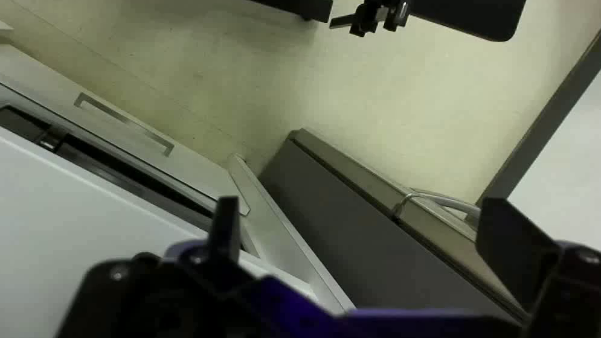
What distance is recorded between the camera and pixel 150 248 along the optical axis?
575 millimetres

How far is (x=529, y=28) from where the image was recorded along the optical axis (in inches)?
79.00

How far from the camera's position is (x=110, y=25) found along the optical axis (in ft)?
4.806

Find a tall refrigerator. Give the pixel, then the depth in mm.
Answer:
(361, 218), 1060 mm

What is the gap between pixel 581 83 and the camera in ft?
6.984

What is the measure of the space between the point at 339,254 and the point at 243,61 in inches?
35.54

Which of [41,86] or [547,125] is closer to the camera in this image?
[41,86]

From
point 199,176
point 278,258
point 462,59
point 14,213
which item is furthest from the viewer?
point 462,59

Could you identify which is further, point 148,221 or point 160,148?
point 160,148

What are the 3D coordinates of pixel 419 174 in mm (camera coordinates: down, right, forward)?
(23, 539, 2057)

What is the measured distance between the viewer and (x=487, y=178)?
2191mm

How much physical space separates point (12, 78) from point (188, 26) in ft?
2.303

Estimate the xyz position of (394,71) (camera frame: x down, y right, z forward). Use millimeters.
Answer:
(-406, 389, 1863)

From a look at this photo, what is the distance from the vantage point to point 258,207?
4.063 feet

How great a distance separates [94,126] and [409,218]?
0.761m

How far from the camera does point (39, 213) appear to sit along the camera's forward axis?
0.520m

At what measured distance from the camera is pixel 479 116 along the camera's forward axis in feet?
6.773

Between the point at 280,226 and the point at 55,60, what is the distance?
3.278 ft
